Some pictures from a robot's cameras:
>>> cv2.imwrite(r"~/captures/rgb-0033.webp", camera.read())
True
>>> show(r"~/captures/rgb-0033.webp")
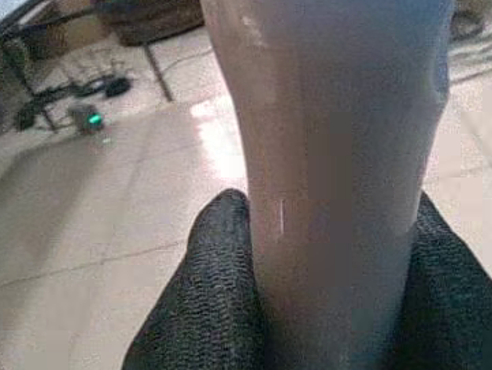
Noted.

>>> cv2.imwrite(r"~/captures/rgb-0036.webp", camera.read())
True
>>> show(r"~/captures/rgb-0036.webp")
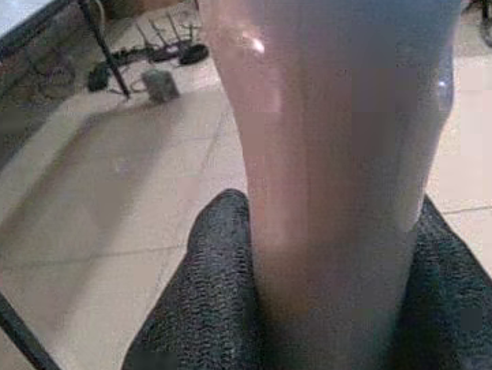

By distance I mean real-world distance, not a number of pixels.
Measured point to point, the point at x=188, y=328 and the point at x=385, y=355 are 3 centimeters apart.
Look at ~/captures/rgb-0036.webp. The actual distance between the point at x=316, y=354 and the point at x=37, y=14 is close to 98 centimeters.
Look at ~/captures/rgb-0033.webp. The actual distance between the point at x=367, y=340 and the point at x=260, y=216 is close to 2 centimeters.
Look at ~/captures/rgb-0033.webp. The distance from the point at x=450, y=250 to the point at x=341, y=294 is 2 centimeters.
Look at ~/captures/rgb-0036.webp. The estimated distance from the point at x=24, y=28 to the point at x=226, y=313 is 94 centimeters.
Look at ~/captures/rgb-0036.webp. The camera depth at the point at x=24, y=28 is 90 centimeters.
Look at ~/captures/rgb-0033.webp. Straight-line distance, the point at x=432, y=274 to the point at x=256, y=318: 2 centimeters.
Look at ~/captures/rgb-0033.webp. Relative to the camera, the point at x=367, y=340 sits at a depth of 7 centimeters.
